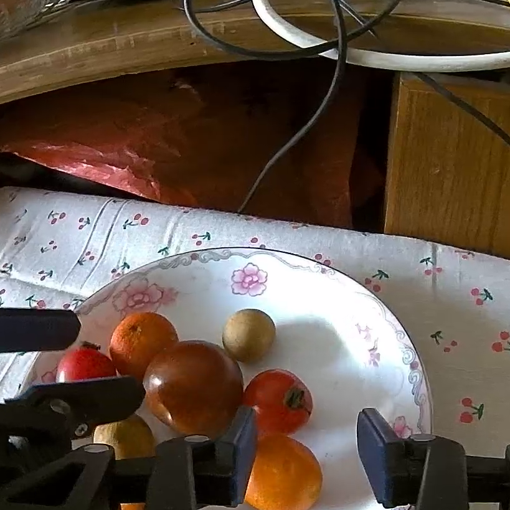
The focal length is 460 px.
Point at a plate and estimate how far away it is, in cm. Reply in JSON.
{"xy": [341, 338], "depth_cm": 21.8}
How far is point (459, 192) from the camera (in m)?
0.243
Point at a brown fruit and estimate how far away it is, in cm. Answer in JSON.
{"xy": [192, 383], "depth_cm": 17.7}
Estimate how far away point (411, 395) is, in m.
0.181
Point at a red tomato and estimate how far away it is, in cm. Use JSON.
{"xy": [279, 396], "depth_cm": 18.2}
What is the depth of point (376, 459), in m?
0.110
